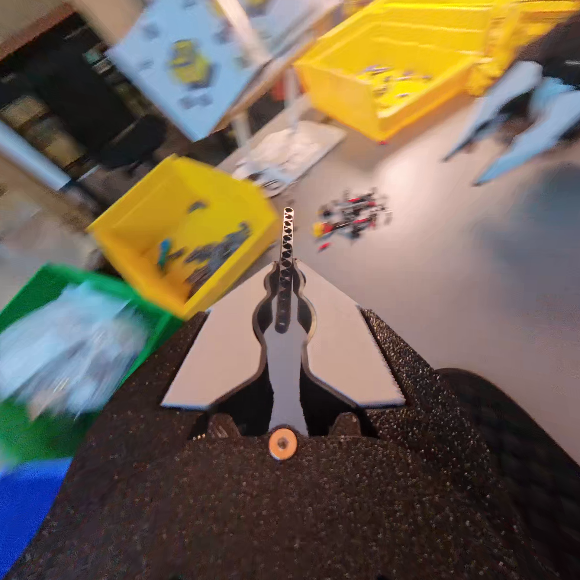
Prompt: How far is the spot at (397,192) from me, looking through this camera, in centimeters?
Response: 39.1 cm

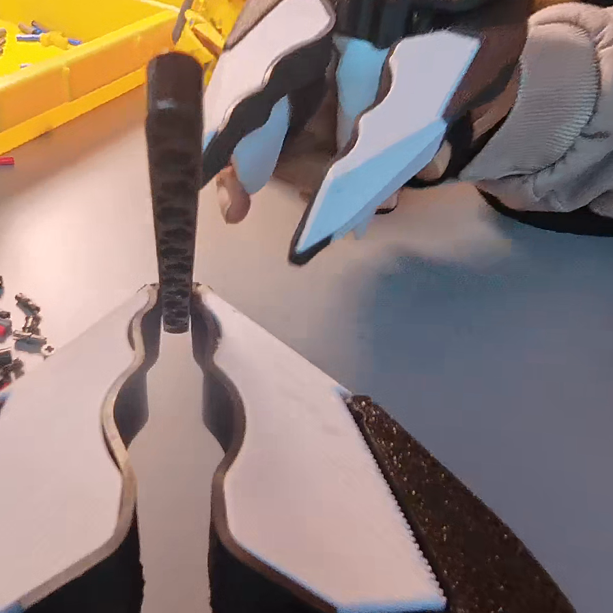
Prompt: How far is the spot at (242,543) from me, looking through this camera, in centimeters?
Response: 6.9 cm

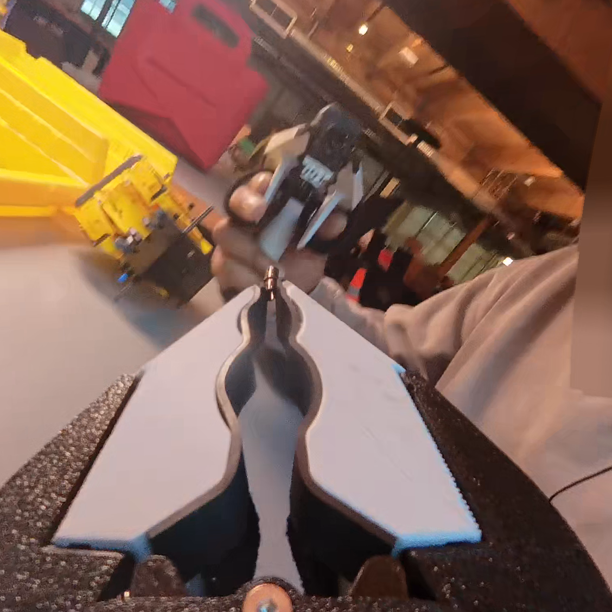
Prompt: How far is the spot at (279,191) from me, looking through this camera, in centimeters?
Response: 34.8 cm

